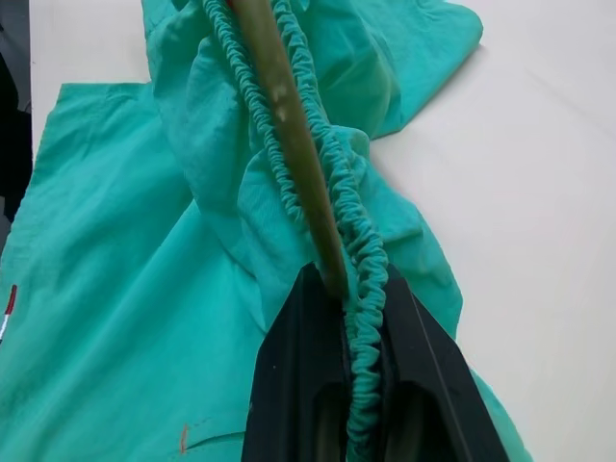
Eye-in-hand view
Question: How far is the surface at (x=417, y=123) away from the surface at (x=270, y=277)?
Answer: About 18.1 centimetres.

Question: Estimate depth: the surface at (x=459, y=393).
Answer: About 5.7 centimetres.

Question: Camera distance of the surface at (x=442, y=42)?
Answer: About 26.1 centimetres.

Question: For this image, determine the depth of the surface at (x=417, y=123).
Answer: About 24.5 centimetres.

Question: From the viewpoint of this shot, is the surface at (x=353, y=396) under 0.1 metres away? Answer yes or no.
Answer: Yes.

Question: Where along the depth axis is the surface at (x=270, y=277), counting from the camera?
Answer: About 10.7 centimetres.

